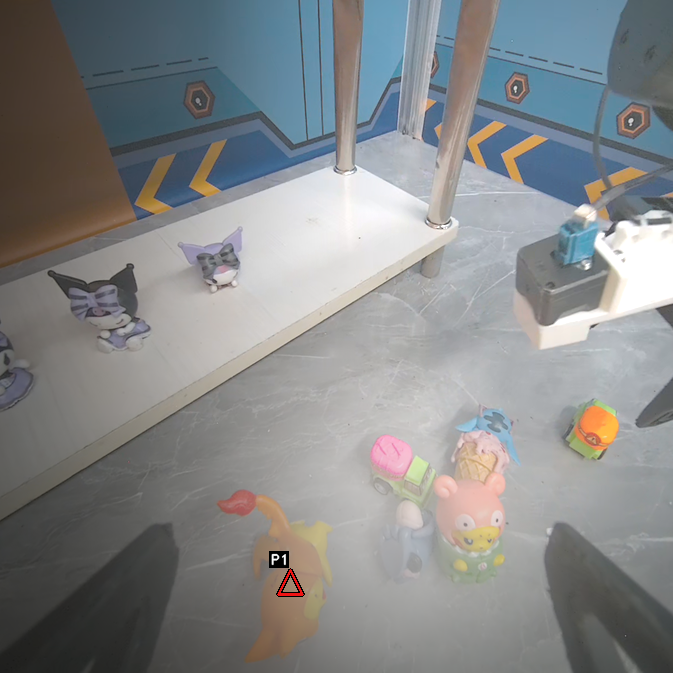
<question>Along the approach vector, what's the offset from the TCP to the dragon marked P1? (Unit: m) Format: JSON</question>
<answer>{"value_m": 0.071}</answer>
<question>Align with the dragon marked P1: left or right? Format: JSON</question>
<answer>{"value": "left"}</answer>
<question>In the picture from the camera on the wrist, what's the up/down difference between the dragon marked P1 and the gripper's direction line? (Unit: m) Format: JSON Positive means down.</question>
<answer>{"down_m": 0.128}</answer>
